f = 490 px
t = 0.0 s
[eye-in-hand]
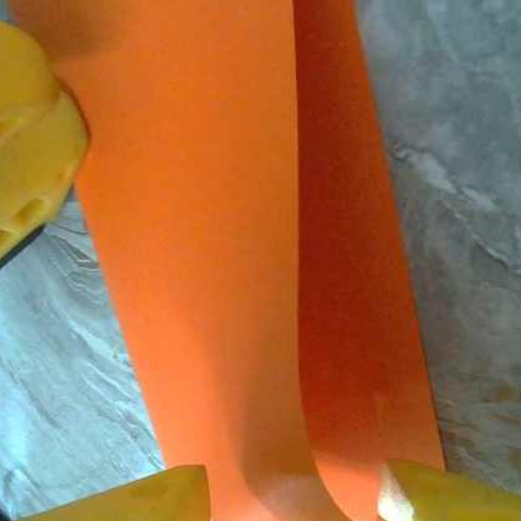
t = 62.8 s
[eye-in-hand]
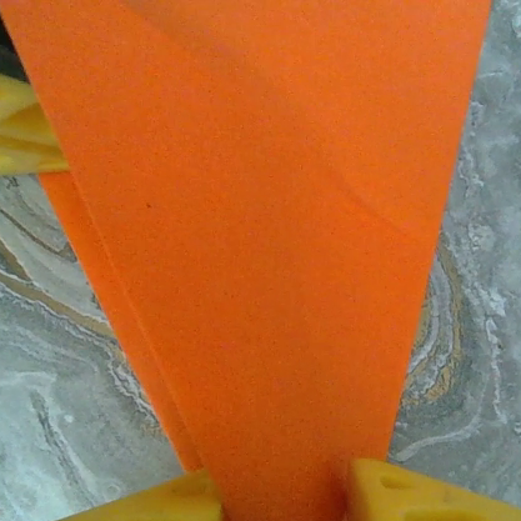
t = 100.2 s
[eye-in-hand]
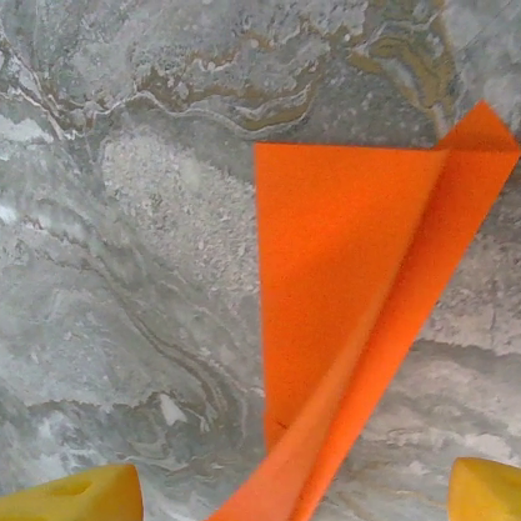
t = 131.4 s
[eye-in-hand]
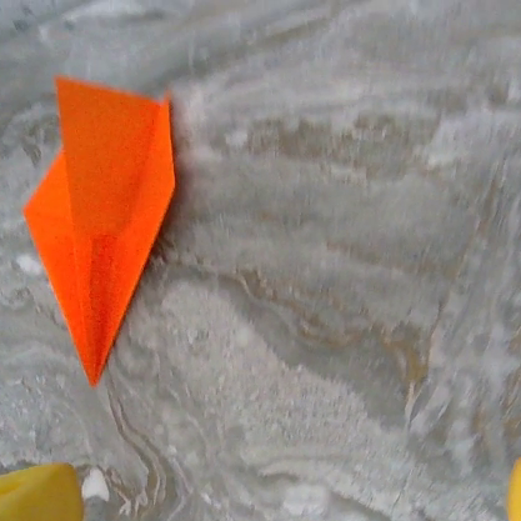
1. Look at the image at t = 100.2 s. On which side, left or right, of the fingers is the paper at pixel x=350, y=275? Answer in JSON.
{"value": "right"}
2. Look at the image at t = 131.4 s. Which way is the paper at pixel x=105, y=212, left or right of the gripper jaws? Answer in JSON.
{"value": "left"}
